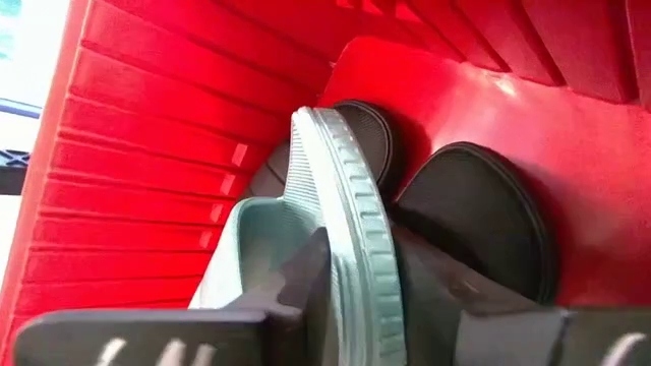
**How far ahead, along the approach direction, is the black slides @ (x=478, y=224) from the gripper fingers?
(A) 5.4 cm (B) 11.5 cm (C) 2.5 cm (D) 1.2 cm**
A

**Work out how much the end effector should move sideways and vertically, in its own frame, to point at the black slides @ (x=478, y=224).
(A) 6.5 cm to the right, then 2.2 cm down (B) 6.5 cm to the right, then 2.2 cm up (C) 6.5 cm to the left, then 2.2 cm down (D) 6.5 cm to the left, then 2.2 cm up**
A

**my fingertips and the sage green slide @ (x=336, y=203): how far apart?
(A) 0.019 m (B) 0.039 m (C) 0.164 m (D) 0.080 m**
A

